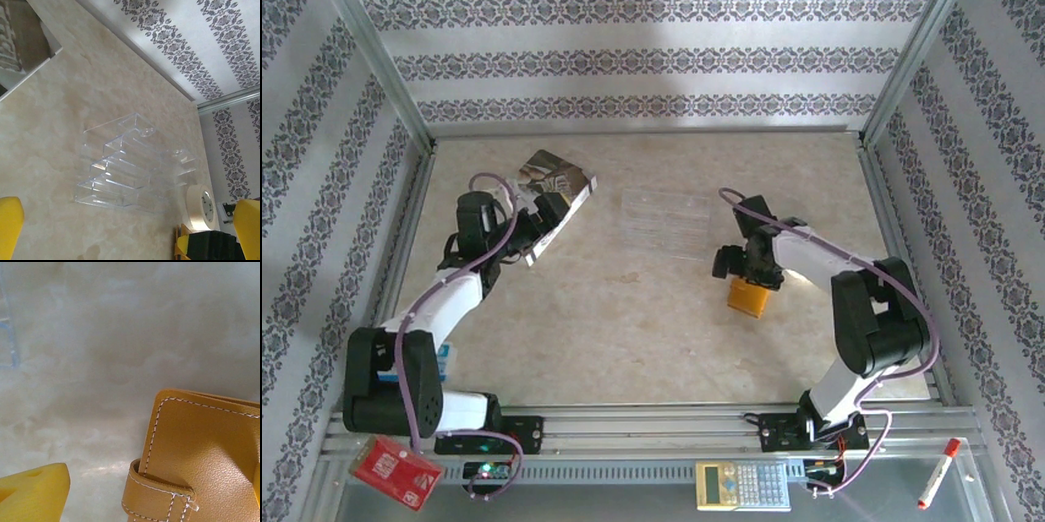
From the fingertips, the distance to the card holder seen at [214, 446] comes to twenty-six millimetres.
